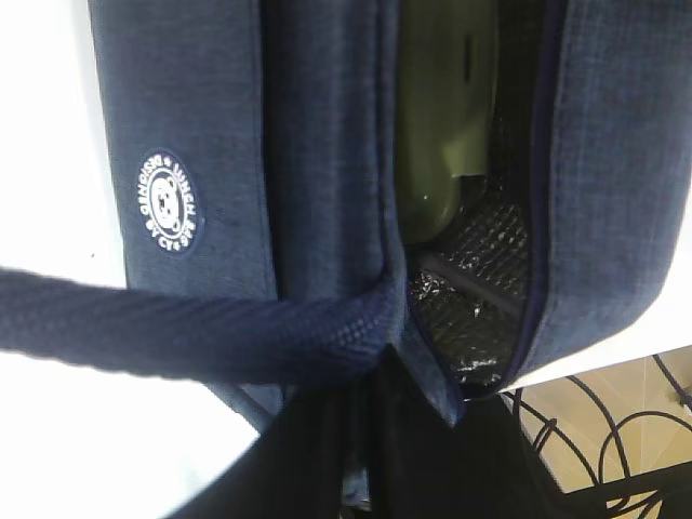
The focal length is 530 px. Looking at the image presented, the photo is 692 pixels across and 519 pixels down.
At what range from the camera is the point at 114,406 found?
0.283 meters

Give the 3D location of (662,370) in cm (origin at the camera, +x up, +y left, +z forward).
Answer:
(-33.5, -82.8, 140.9)

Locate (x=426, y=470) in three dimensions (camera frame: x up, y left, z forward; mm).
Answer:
(-30, -11, 71)

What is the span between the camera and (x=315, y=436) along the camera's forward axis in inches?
3.16

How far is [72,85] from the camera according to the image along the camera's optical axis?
25.1cm

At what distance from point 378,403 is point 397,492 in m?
0.024

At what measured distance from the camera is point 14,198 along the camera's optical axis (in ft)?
0.827

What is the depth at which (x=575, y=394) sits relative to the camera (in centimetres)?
136.0

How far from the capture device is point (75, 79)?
251mm

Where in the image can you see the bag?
(196,97)

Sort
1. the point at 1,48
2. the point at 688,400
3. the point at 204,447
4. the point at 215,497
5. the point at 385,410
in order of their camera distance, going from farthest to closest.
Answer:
the point at 688,400, the point at 204,447, the point at 1,48, the point at 385,410, the point at 215,497

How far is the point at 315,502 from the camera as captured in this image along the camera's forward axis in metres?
0.064

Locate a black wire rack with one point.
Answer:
[614,429]

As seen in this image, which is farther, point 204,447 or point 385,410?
point 204,447

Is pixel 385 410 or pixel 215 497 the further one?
pixel 385 410

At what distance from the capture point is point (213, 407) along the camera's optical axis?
299mm

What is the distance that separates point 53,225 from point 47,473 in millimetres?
130

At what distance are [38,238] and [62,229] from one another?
0.44 inches

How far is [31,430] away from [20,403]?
1.6cm
